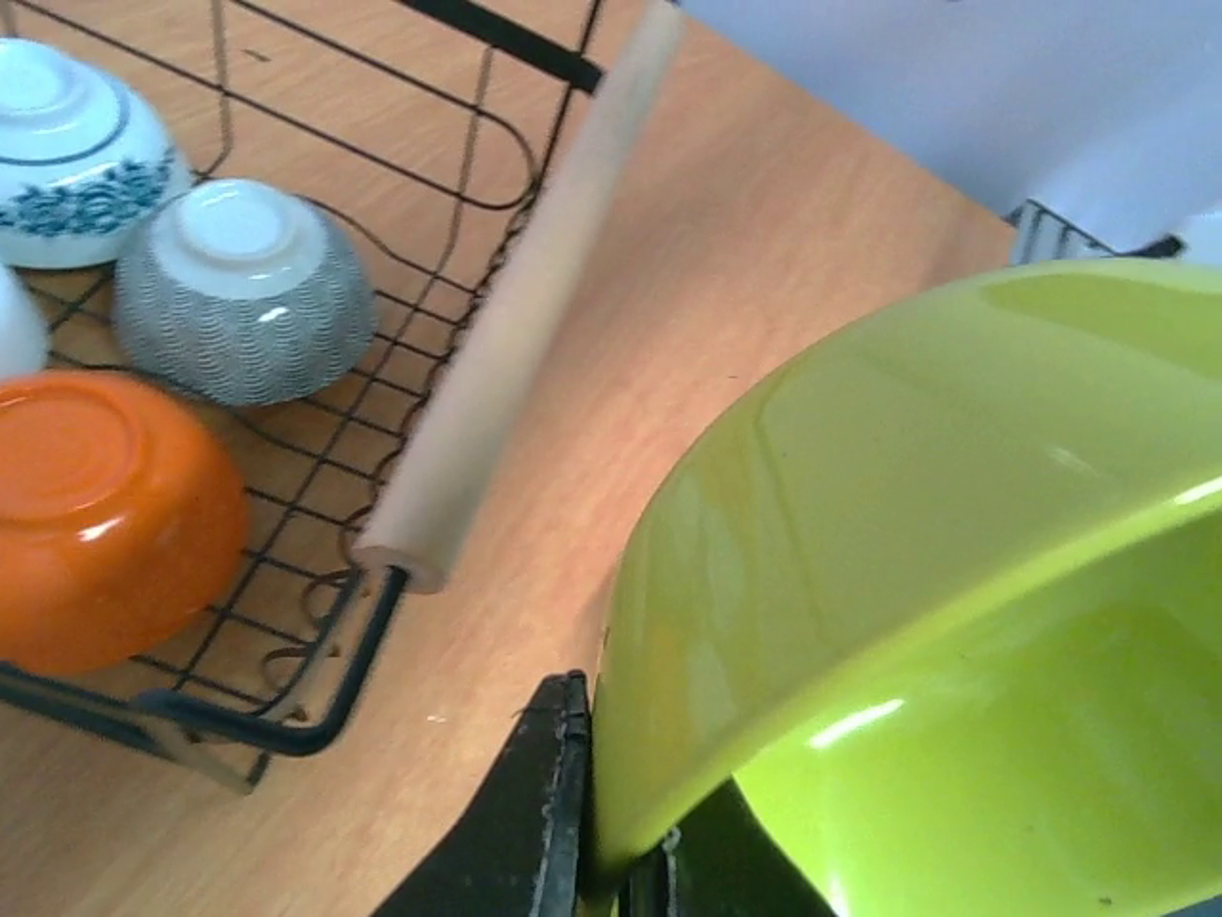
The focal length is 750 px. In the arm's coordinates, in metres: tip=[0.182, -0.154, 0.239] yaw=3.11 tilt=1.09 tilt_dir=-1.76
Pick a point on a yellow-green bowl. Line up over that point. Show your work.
Yellow-green bowl: pixel (919, 606)
Where the gripper would land: (610, 717)
Error right in the image ≈ 0.002 m
Error up in the image ≈ -0.009 m, after correcting for the viewing angle (in raw pixels, the point is above the landing spot)
Image right, in the arm's axes = (cos(yaw), sin(yaw)) = (cos(3.11), sin(3.11)) = (-1.000, 0.032)
Image up, in the arm's axes = (-sin(yaw), cos(yaw)) = (-0.032, -1.000)
Move = error right × image right + error up × image up = 0.002 × (-1.000, 0.032) + (-0.009) × (-0.032, -1.000) = (-0.002, 0.009) m
Goal = tip + move = (0.182, -0.154) + (-0.002, 0.009) = (0.180, -0.145) m
Length of the move = √((-0.002)² + 0.009²) = 0.009 m
Lined up already (within 0.02 m)? 0.009 < 0.02, so yes
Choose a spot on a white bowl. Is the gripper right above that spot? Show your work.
White bowl: pixel (31, 335)
Where the gripper would land: (610, 717)
Error right in the image ≈ -0.196 m
Error up in the image ≈ 0.186 m
Image right, in the arm's axes = (cos(yaw), sin(yaw)) = (cos(3.11), sin(3.11)) = (-1.000, 0.032)
Image up, in the arm's axes = (-sin(yaw), cos(yaw)) = (-0.032, -1.000)
Move = error right × image right + error up × image up = -0.196 × (-1.000, 0.032) + 0.186 × (-0.032, -1.000) = (0.190, -0.192) m
Goal = tip + move = (0.182, -0.154) + (0.190, -0.192) = (0.372, -0.346) m
Length of the move = √(0.190² + (-0.192)²) = 0.270 m
Lined up (within 0.02 m)? 0.270 ≥ 0.02, so no
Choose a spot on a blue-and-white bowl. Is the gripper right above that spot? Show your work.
Blue-and-white bowl: pixel (243, 295)
Where the gripper would land: (610, 717)
Error right in the image ≈ -0.116 m
Error up in the image ≈ 0.205 m
Image right, in the arm's axes = (cos(yaw), sin(yaw)) = (cos(3.11), sin(3.11)) = (-1.000, 0.032)
Image up, in the arm's axes = (-sin(yaw), cos(yaw)) = (-0.032, -1.000)
Move = error right × image right + error up × image up = -0.116 × (-1.000, 0.032) + 0.205 × (-0.032, -1.000) = (0.109, -0.209) m
Goal = tip + move = (0.182, -0.154) + (0.109, -0.209) = (0.291, -0.363) m
Length of the move = √(0.109² + (-0.209)²) = 0.236 m
Lined up (within 0.02 m)? 0.236 ≥ 0.02, so no
